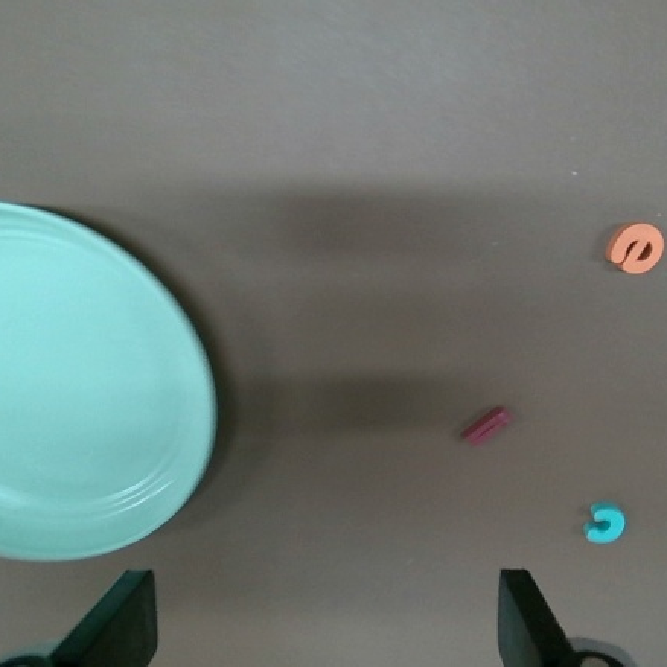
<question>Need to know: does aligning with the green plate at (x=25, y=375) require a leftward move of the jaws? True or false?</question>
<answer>true</answer>
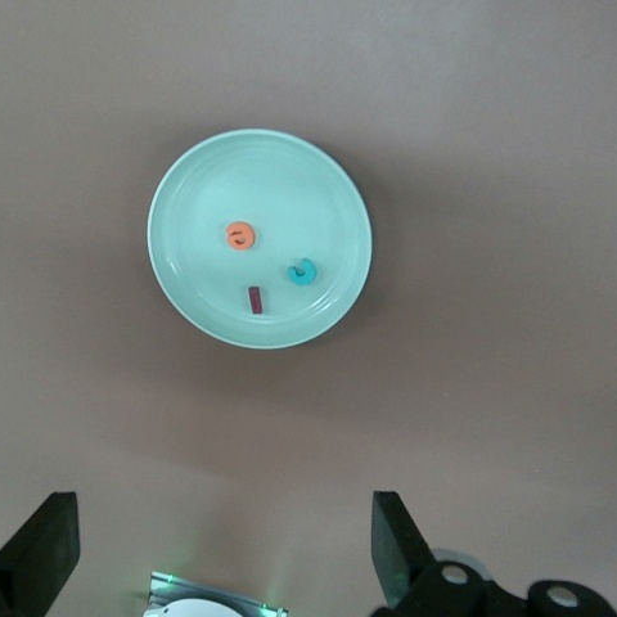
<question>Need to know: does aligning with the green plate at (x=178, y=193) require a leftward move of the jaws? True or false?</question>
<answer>true</answer>
